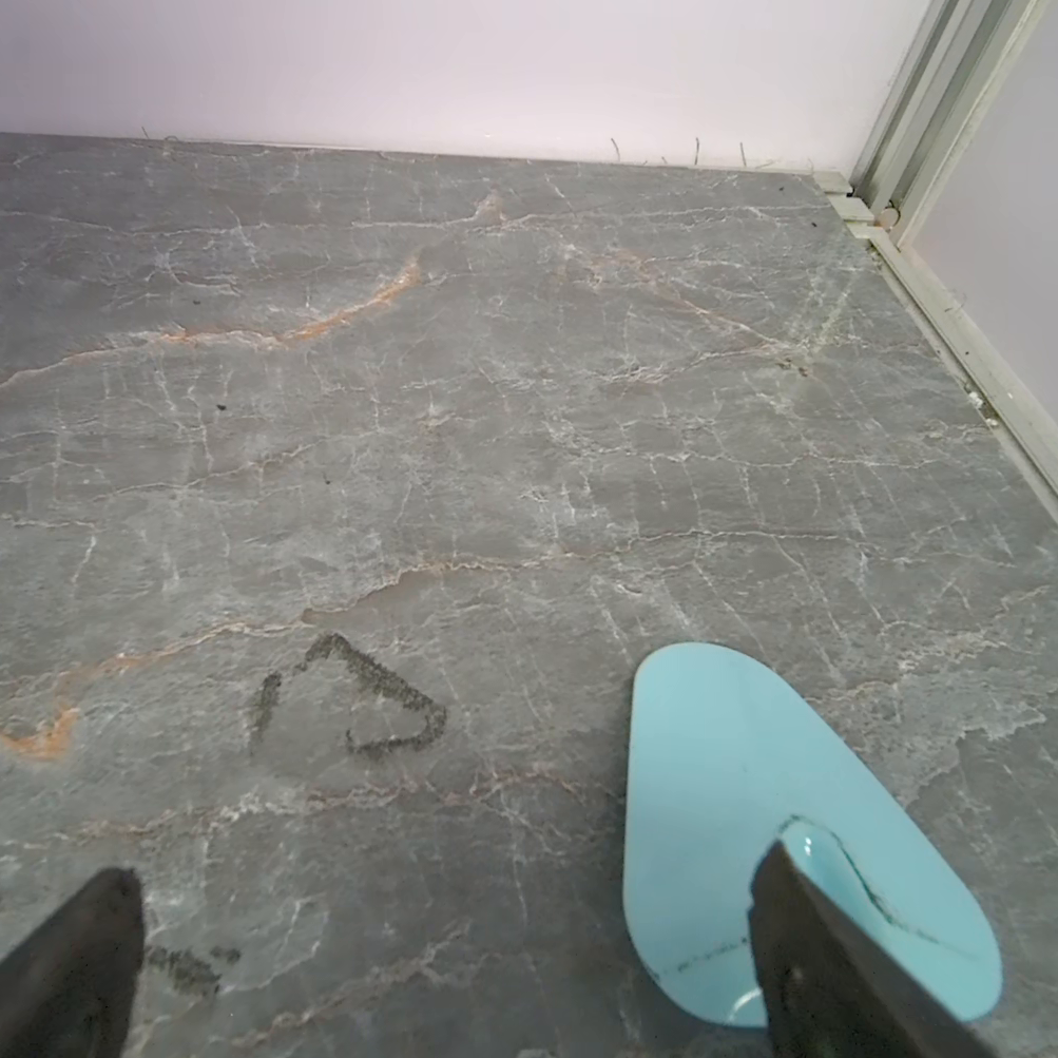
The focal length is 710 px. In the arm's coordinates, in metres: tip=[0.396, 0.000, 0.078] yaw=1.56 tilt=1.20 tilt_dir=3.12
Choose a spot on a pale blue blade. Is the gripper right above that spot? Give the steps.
Pale blue blade: at (747, 775)
Spot straight below the gripper: (428, 1008)
Offset right in the picture ≈ 0.071 m
Offset up in the picture ≈ 0.038 m
Picture right, in the arm's axes = (cos(yaw), sin(yaw)) = (cos(1.56), sin(1.56)) = (0.011, 1.000)
Picture up, in the arm's axes = (-sin(yaw), cos(yaw)) = (-1.000, 0.011)
Move = offset right × picture right + offset up × picture up = 0.071 × (0.011, 1.000) + 0.038 × (-1.000, 0.011) = (-0.037, 0.071) m
New position = tip + move = (0.396, 0.000) + (-0.037, 0.071) = (0.359, 0.071) m
Distance to move = √((-0.037)² + 0.071²) = 0.080 m
Lined up (within 0.02 m)? 0.080 ≥ 0.02, so no
